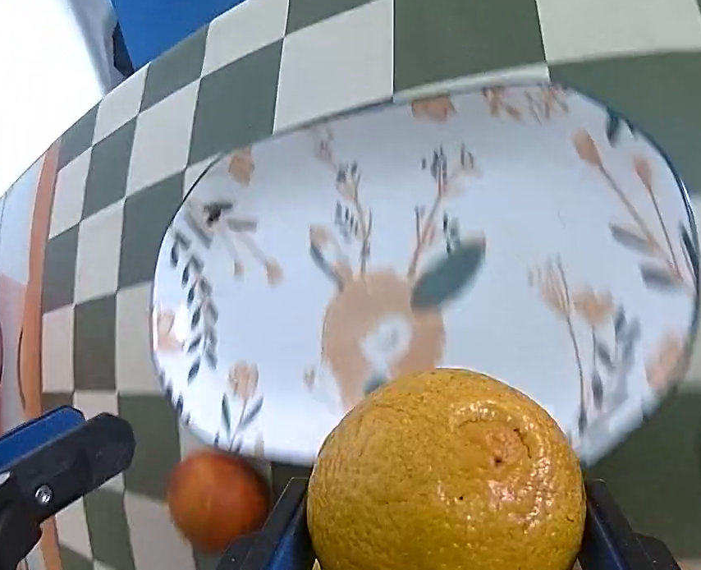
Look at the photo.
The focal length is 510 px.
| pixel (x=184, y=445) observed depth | 299 mm |
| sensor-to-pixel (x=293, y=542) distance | 89 mm |
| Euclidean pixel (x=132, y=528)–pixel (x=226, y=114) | 302 mm |
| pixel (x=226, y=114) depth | 321 mm |
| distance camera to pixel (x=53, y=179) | 474 mm |
